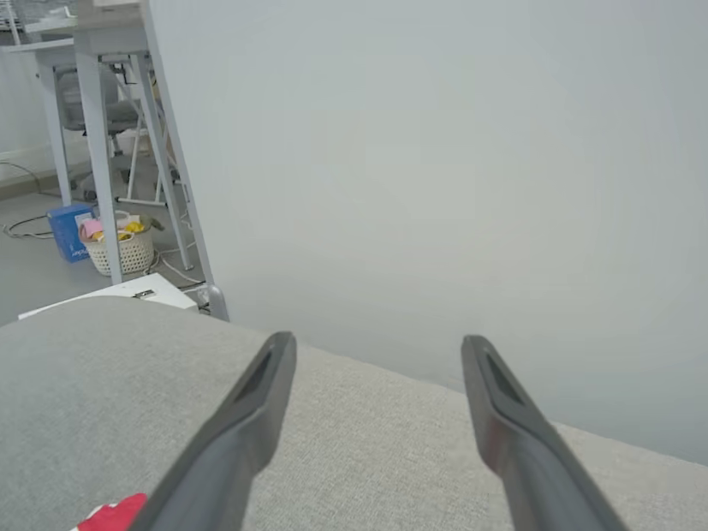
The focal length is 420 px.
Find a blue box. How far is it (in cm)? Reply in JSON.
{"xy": [62, 217], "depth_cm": 168.4}
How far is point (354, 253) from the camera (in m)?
0.66
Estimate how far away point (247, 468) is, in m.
0.08
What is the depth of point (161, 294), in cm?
106.3
